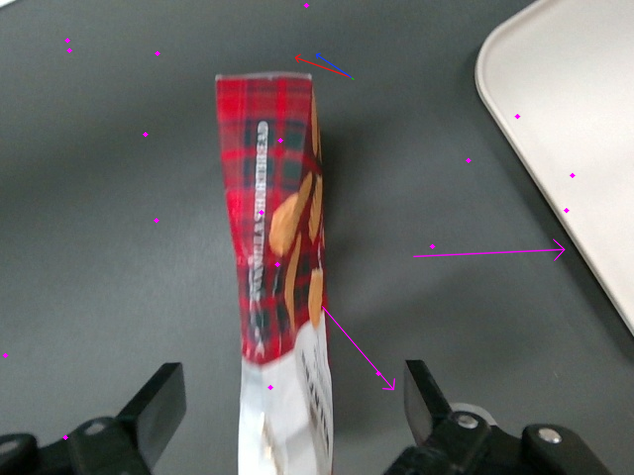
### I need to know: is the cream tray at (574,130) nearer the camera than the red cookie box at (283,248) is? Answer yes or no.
no

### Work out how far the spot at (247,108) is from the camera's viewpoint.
Approximately 14.9 centimetres.

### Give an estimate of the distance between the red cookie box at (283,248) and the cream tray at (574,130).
Roughly 23.1 centimetres.

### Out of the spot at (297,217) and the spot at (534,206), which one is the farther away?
The spot at (534,206) is further away.

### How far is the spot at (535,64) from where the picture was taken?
I'd estimate 25.9 centimetres.

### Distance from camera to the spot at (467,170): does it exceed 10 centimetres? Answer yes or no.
yes

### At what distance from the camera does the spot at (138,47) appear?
The spot at (138,47) sits about 25.8 centimetres away.

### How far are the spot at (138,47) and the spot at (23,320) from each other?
Estimated: 20.2 centimetres.

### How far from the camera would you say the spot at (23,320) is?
I'd say 26.1 centimetres.

